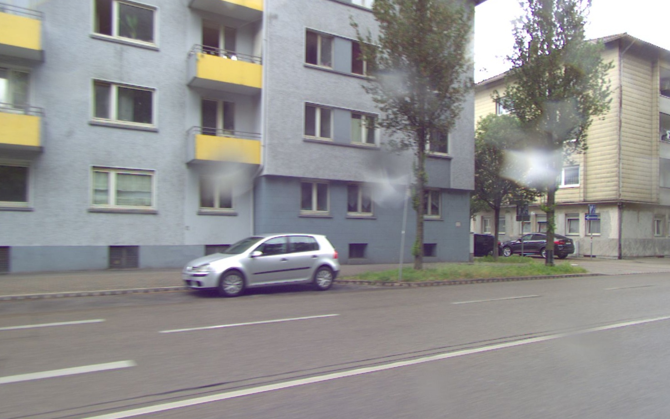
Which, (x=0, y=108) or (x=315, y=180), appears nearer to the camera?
(x=0, y=108)

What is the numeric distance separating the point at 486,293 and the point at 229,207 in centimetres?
961

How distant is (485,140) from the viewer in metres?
23.0

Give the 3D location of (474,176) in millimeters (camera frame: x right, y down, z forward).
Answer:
(7070, -1617, 23204)

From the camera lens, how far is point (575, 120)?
17679mm

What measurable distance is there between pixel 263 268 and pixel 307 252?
136 cm

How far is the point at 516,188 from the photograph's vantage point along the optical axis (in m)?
23.6

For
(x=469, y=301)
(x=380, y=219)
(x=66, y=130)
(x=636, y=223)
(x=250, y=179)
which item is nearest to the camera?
(x=469, y=301)

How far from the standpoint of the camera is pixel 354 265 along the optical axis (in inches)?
660

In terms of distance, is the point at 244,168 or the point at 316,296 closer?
the point at 316,296

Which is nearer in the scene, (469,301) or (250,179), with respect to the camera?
(469,301)

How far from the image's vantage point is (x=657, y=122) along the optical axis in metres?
33.5

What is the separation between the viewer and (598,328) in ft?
23.1

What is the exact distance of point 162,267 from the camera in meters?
14.8

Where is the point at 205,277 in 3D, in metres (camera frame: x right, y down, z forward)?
(-2.97, 1.51, 10.11)

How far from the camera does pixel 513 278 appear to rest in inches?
603

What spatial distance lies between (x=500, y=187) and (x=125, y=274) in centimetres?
1976

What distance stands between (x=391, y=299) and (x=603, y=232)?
24825 millimetres

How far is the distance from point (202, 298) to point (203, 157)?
6.47m

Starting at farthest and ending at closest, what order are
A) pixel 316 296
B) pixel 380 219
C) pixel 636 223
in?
pixel 636 223 → pixel 380 219 → pixel 316 296

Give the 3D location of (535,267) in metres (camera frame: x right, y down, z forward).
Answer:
(7.59, 2.15, 17.39)

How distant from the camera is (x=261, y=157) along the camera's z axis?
15985 mm

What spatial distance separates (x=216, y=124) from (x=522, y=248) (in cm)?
2256
